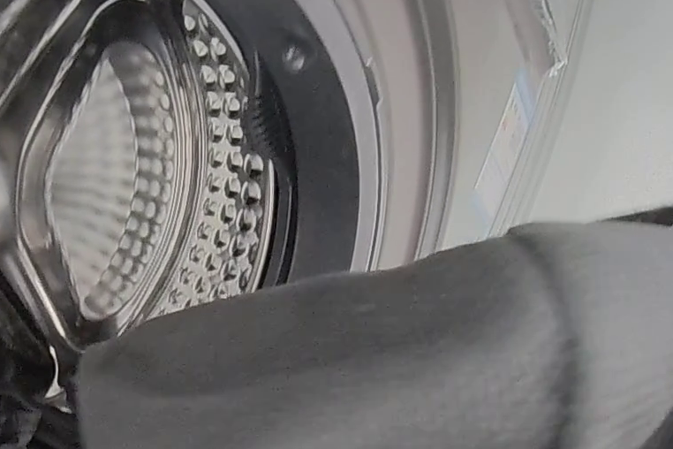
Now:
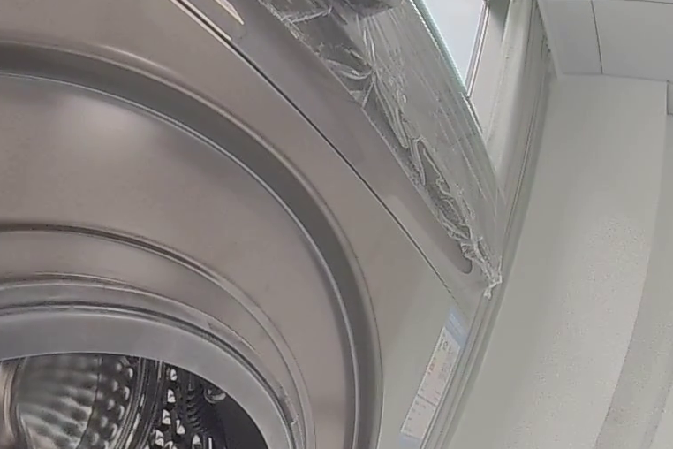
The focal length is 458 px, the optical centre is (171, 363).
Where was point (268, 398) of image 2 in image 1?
[356, 60]
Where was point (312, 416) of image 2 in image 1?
[394, 121]
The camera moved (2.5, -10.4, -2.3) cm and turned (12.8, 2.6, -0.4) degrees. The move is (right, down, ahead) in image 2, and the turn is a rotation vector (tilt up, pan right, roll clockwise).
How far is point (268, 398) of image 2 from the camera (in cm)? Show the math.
Match in image 1: (356, 60)
Lens distortion: too large to triangulate
Estimated depth: about 21.1 cm
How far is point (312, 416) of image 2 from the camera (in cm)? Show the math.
Match in image 1: (394, 121)
Lens distortion: too large to triangulate
Estimated depth: about 25.2 cm
